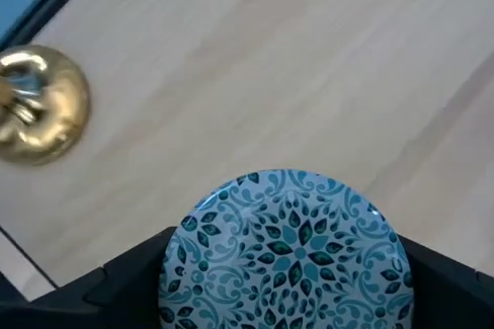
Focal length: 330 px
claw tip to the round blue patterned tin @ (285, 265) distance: 3.0 cm.
